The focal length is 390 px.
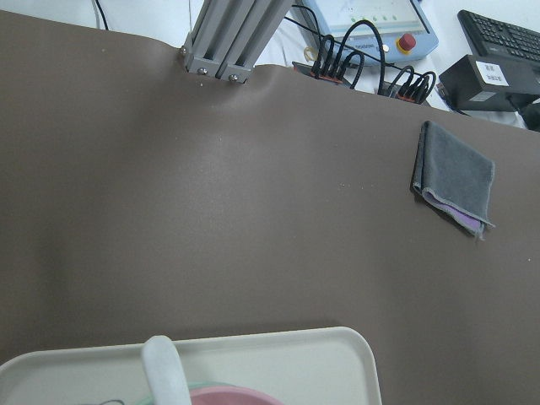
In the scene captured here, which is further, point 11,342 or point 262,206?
point 262,206

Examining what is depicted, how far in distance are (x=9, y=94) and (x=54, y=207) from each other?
0.331 feet

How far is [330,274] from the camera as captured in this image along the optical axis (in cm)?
39.1

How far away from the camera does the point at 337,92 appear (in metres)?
0.487

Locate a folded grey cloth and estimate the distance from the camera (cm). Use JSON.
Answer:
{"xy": [453, 180], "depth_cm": 51.4}

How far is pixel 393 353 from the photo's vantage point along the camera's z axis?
393mm

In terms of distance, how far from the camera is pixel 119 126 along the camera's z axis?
13.54 inches

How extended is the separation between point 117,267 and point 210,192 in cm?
10.5

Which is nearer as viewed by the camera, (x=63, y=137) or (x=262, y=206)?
(x=63, y=137)

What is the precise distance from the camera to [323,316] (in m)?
0.371

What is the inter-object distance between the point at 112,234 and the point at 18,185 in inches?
2.98

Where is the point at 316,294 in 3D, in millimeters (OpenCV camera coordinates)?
(44, 86, 376)

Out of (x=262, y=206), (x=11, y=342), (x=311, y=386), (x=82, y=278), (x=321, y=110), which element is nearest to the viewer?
(x=11, y=342)

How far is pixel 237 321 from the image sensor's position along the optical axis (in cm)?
33.3

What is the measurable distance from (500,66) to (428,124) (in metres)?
0.386

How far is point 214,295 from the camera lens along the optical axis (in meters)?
0.331

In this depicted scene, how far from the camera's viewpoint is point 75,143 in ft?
1.056

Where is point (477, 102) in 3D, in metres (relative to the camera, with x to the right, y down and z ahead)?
(0.411, -0.203, 0.776)
